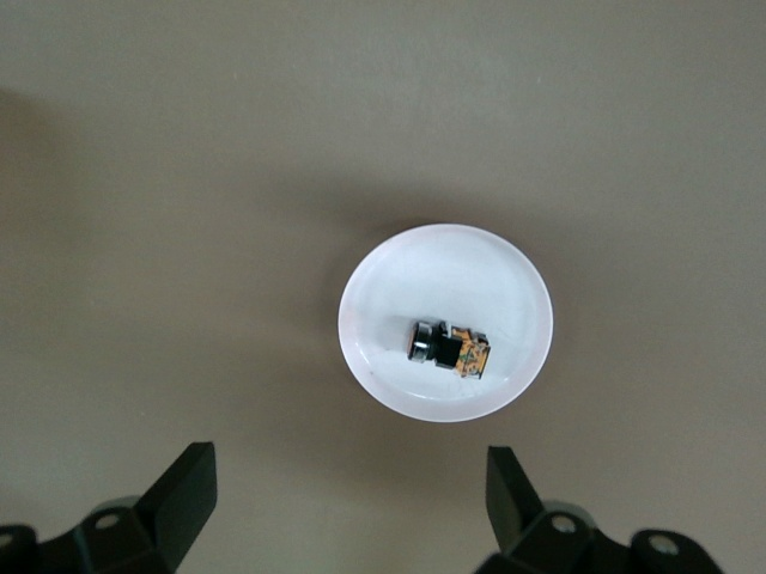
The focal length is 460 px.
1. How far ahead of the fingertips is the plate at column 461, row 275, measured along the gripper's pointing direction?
24.3 centimeters.
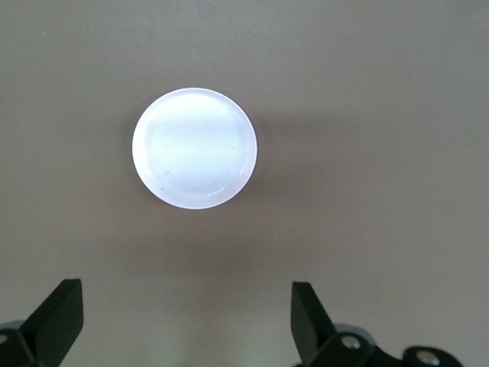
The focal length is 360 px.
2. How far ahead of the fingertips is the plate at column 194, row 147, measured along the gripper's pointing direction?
38.7 centimeters.
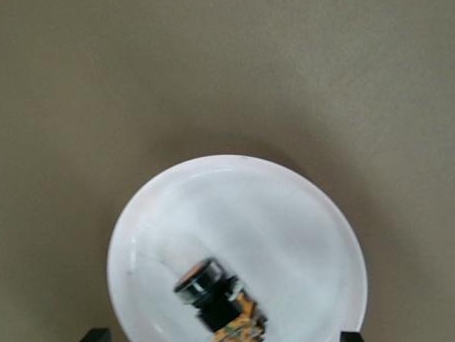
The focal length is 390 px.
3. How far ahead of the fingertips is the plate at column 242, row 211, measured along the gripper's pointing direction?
11.7 centimeters.
